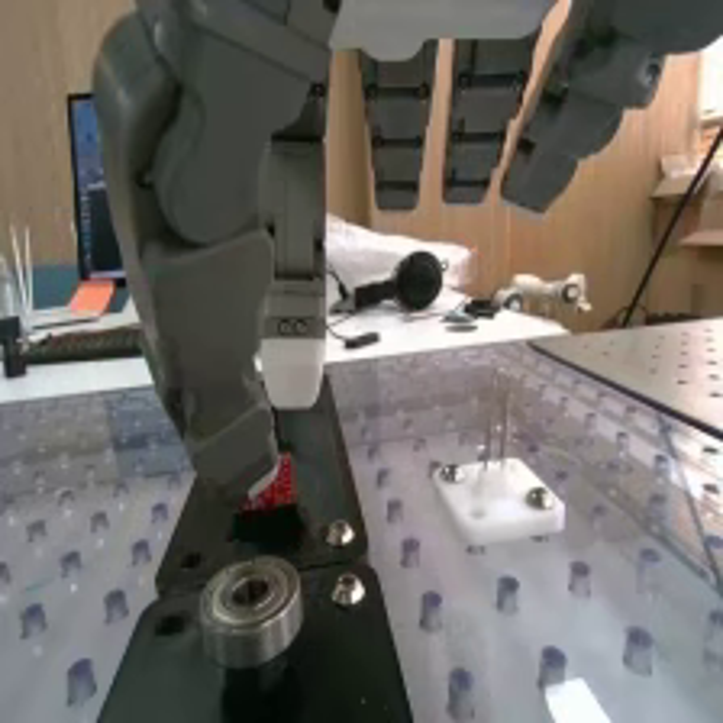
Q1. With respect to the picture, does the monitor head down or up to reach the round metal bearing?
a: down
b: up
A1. a

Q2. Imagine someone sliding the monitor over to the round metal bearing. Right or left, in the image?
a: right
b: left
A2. a

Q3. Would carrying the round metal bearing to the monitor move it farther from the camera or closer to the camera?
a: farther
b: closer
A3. a

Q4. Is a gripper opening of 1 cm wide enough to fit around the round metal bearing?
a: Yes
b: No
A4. b

